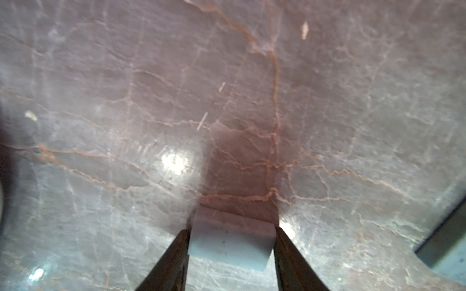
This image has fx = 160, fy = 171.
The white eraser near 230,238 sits 0.086m from the camera.
